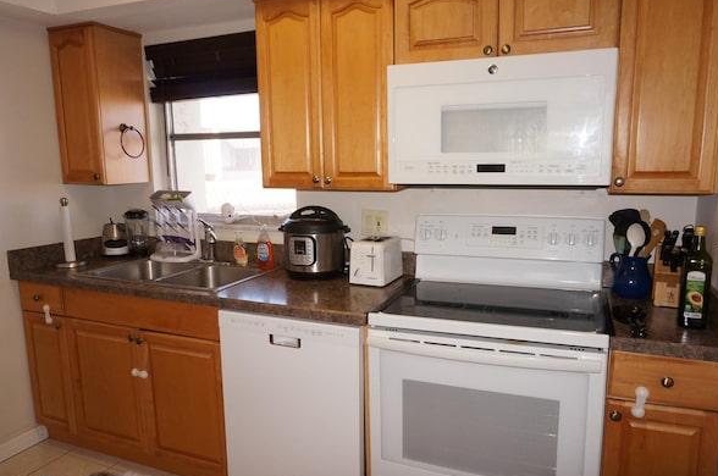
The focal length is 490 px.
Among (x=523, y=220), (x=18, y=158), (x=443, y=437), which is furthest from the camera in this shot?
(x=18, y=158)

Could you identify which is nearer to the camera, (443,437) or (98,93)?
(443,437)

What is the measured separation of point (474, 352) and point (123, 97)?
224cm

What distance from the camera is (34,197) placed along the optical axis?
2.53m

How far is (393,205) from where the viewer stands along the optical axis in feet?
7.49

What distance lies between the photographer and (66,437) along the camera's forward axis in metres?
2.52

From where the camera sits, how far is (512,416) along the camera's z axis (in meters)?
1.56

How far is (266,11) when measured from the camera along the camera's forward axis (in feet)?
6.79

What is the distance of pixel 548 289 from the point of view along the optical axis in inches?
76.4

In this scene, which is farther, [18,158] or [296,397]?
[18,158]

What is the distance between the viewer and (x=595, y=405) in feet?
4.77

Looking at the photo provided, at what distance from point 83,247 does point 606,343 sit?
2.67m

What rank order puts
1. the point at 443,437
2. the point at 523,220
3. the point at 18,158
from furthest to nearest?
1. the point at 18,158
2. the point at 523,220
3. the point at 443,437

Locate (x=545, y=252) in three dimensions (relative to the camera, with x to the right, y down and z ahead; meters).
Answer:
(0.77, 0.06, 1.98)

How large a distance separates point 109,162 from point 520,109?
80.3 inches

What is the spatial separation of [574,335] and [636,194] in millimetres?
692

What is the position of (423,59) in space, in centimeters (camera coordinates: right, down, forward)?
(24, -67, 183)

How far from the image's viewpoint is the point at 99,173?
99.7 inches

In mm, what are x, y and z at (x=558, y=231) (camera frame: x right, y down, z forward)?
(817, -27, 1972)

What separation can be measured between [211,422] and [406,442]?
2.78 feet

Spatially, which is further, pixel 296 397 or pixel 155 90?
pixel 155 90

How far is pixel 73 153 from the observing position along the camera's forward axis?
2.59m

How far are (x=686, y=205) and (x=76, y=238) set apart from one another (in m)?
2.98
